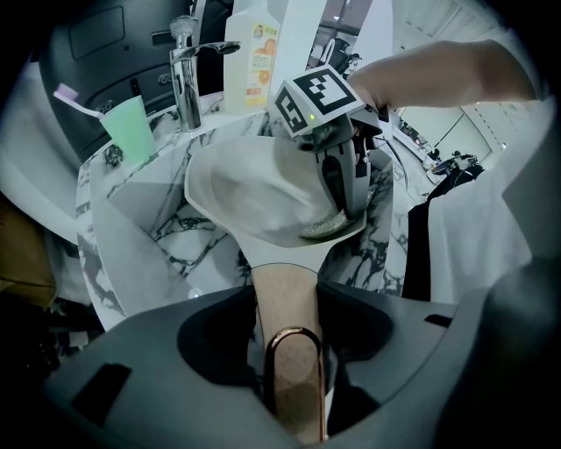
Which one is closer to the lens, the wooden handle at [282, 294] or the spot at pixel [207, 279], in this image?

The wooden handle at [282, 294].

